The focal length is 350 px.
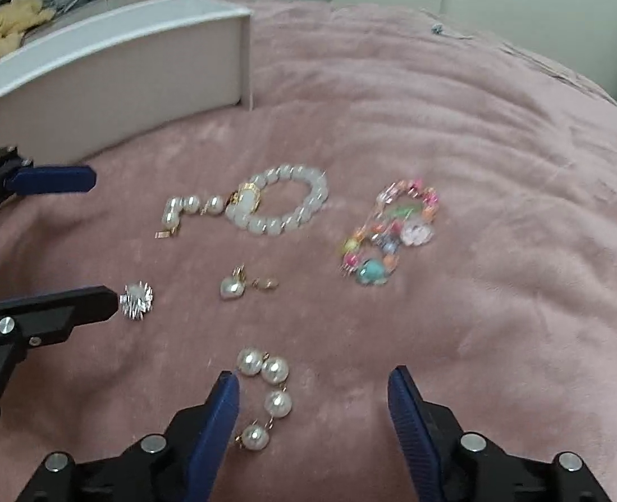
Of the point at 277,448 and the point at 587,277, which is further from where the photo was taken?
the point at 587,277

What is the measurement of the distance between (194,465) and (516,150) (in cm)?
30.8

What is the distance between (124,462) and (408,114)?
12.04 inches

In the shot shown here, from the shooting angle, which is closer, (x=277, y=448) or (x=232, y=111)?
(x=277, y=448)

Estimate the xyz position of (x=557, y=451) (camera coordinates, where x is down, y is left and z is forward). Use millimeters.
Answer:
(85, -111, 104)

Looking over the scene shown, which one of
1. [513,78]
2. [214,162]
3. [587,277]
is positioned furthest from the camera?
[513,78]

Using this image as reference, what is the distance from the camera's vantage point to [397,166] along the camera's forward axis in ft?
0.759

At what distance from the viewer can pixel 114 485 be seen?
2.10 inches

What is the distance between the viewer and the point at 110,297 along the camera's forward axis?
12.3cm

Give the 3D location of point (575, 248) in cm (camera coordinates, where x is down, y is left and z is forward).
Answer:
(-0.7, -17.1, 17.4)

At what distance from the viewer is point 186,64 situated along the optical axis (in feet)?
0.811

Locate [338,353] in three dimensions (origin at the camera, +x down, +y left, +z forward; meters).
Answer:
(0.046, -0.013, 0.151)

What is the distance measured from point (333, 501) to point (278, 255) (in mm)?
128

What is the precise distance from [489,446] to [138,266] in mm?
194

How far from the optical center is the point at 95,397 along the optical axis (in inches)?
5.54

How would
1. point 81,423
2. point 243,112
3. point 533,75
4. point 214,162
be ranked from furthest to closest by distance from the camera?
point 533,75, point 243,112, point 214,162, point 81,423

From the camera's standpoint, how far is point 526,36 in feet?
2.932

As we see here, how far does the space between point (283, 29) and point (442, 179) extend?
15.27 inches

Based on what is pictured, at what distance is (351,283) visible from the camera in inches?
6.81

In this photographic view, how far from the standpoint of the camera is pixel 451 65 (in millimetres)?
363

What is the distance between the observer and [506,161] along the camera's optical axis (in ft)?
0.782

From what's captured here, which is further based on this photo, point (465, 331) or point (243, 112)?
point (243, 112)

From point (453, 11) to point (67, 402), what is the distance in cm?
138.1
